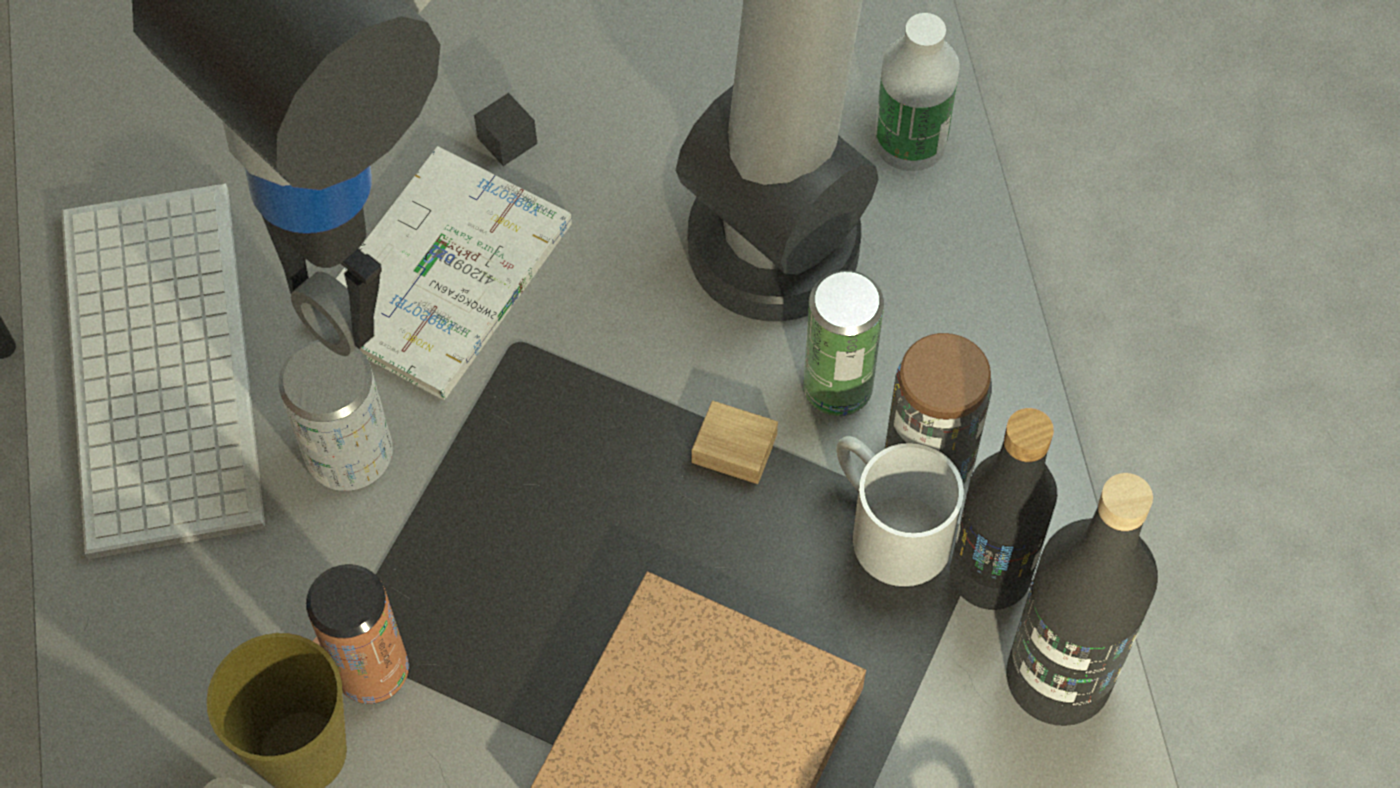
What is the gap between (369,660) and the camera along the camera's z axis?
5.025 feet

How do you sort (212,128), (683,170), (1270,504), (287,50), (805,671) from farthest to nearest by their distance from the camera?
(1270,504)
(212,128)
(683,170)
(805,671)
(287,50)

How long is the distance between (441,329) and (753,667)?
1.213 ft

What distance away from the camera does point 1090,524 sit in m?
1.39

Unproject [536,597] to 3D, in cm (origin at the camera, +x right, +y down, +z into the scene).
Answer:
(-11.9, 14.8, 164.2)

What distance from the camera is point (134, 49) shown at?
1.87m

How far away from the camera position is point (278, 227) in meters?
1.24

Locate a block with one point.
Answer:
(505,129)

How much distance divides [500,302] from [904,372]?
0.34m

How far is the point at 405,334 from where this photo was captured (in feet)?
5.67

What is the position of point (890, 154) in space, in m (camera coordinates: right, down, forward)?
(0.152, -0.191, 1.803)

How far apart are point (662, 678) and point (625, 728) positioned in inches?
1.74

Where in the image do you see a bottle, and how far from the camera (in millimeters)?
(1006, 516), 1505 millimeters

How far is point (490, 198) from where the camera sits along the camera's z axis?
1785 mm

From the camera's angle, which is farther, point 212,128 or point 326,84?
point 212,128

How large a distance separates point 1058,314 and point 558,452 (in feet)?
3.04

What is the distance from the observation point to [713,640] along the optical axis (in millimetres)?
1584

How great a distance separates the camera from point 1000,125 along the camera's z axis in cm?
258.4

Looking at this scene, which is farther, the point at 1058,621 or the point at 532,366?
the point at 532,366
